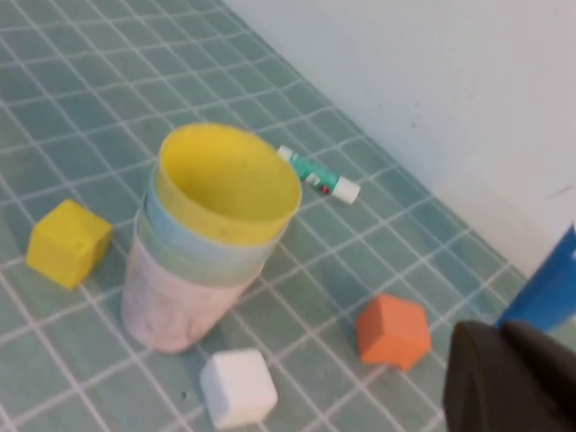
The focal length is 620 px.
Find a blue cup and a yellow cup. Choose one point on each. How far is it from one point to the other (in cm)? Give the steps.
Blue cup: pixel (547, 301), depth ~ 43.4 cm
Yellow cup: pixel (223, 181), depth ~ 35.0 cm
Gap across the image ~ 23.8 cm
Depth gap = 43.4 - 35.0 = 8.4 cm
Total distance = sqrt(gap across the image**2 + depth gap**2) = sqrt(23.8**2 + 8.4**2) = 25.2 cm
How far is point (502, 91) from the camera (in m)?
0.54
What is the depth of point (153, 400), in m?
0.36
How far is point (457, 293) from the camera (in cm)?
52.8
